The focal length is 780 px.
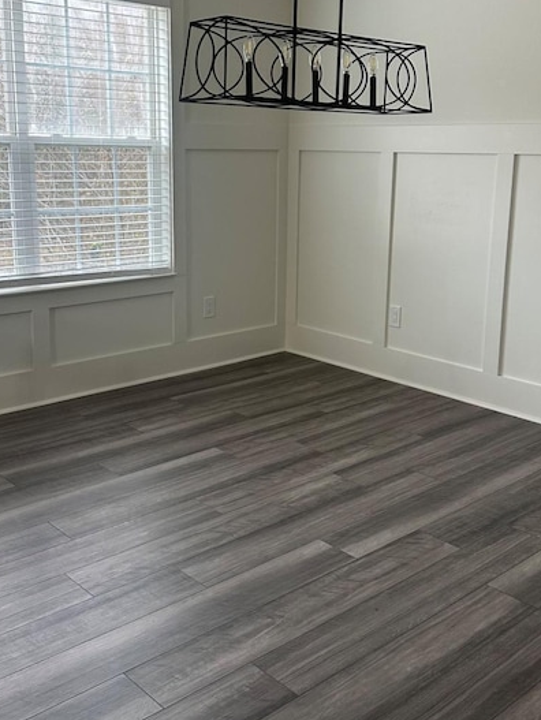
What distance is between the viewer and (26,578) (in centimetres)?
250

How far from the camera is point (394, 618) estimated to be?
2324 millimetres

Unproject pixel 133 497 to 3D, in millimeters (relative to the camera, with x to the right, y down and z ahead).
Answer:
(-525, 523, 3042)

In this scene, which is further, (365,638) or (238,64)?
(238,64)

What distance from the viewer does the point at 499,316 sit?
398 cm

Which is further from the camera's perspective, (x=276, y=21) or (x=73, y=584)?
(x=276, y=21)

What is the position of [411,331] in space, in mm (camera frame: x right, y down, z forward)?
(798, -166, 4426)

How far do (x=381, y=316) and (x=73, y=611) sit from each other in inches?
108

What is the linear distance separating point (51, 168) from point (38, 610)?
90.7 inches

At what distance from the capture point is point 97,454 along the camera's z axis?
3453mm

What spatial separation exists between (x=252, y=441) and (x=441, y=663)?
1.62m

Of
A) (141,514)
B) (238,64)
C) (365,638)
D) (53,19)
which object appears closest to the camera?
(365,638)

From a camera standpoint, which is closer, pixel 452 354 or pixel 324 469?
pixel 324 469

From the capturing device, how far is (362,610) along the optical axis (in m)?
2.36

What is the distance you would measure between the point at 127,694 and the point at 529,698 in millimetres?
992

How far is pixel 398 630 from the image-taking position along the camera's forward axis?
2271mm

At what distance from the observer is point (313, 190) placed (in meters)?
4.80

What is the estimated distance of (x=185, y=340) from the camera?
15.2 ft

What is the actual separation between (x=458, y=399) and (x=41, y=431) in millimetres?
2145

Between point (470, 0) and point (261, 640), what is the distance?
3205mm

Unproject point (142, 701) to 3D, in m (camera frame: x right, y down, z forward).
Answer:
(-0.31, 0.83, 1.97)

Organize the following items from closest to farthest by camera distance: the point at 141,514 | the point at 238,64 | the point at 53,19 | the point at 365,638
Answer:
the point at 365,638 < the point at 141,514 < the point at 53,19 < the point at 238,64

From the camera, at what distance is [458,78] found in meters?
3.95
